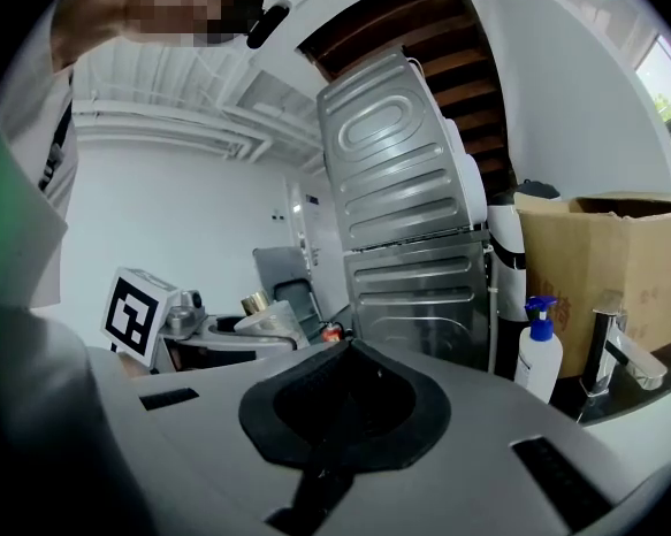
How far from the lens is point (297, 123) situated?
1414 millimetres

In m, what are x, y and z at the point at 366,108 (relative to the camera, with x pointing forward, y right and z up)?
(0.505, 0.110, 0.609)

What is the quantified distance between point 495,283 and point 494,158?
1.826 meters

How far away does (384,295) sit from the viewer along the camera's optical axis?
1.975ft

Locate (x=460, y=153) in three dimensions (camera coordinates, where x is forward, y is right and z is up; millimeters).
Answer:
(421, 413, 378)

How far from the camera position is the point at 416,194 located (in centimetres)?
47.5

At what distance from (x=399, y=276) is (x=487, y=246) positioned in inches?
11.58

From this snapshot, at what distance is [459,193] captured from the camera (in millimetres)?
398

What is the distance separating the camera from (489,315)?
39.8 cm

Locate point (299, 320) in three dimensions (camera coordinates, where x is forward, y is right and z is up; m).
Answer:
(1.841, -0.388, -0.569)

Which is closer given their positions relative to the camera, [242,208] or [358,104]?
[358,104]

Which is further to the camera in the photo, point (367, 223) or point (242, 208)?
point (242, 208)

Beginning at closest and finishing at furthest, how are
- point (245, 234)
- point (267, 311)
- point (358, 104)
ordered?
point (267, 311), point (358, 104), point (245, 234)

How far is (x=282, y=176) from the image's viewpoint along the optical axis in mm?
2151

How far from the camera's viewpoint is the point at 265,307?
0.172m

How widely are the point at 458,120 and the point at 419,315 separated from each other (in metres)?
1.724

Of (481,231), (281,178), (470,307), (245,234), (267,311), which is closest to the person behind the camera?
(267,311)

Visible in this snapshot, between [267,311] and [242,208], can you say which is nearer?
[267,311]

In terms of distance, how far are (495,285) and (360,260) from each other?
454 mm

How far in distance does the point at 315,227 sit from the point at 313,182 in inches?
30.64

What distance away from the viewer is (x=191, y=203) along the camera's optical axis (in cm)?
131.7

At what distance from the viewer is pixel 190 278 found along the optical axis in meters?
1.281

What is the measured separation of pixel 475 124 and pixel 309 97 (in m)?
1.507
